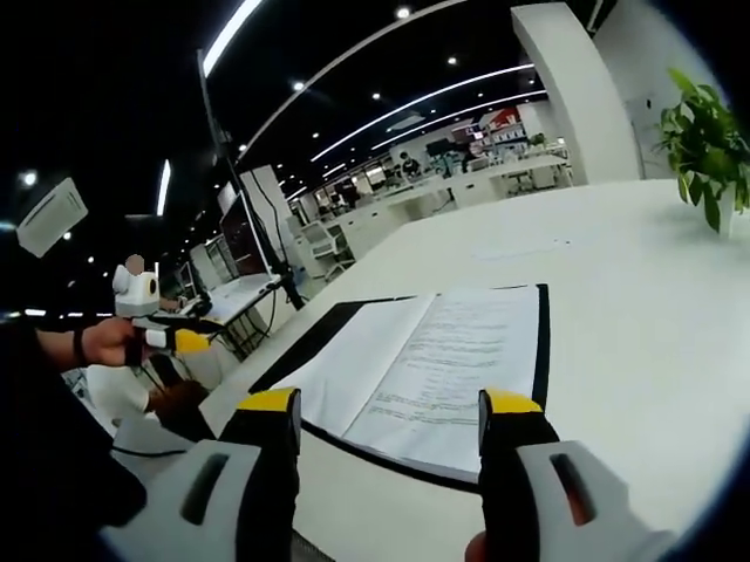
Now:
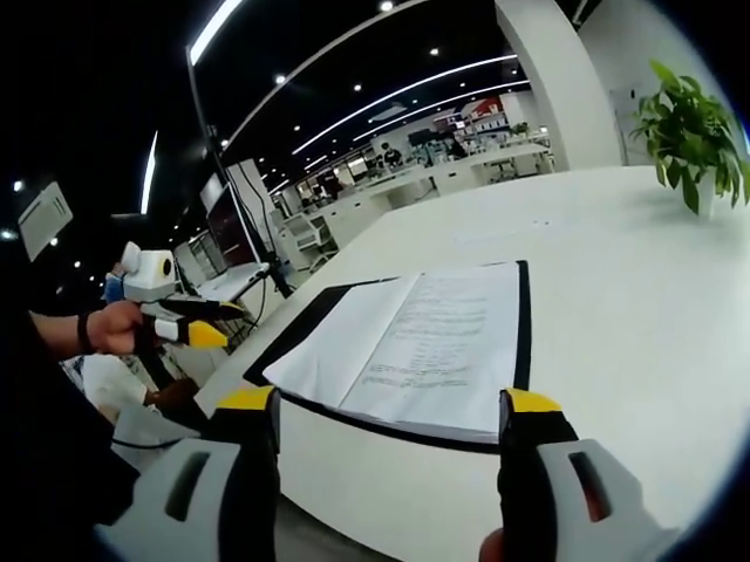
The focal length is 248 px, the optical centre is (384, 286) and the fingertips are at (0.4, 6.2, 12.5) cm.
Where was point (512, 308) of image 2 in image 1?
[531, 337]
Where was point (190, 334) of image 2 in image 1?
[177, 343]
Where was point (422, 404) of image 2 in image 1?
[431, 441]
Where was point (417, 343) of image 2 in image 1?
[429, 373]
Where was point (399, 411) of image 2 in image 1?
[406, 446]
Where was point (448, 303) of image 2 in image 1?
[464, 330]
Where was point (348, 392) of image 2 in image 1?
[354, 421]
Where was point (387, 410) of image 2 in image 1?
[393, 444]
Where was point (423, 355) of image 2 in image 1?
[435, 386]
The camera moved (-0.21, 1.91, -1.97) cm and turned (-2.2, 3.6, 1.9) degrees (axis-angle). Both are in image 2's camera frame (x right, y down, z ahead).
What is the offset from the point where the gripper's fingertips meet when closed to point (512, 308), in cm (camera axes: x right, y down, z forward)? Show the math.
In image 1: (531, 337)
Lens distortion: too large to triangulate
Depth ≈ 28.9 cm
Right of the camera ≈ 16.5 cm
Down from the camera ≈ 2.8 cm
From the fingertips = (right, down, depth) - fingertips = (16.5, 2.8, 28.9) - (0.4, 6.2, 12.5) = (16.1, -3.4, 16.4) cm
Between the fingers? no
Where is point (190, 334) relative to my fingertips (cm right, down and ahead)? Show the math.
In image 1: (177, 343)
Lens distortion: too large to triangulate
Depth ≈ 21.0 cm
Right of the camera ≈ -21.7 cm
Down from the camera ≈ 5.3 cm
From the fingertips = (right, down, depth) - fingertips = (-21.7, 5.3, 21.0) - (0.4, 6.2, 12.5) = (-22.1, -0.9, 8.5) cm
Between the fingers? no
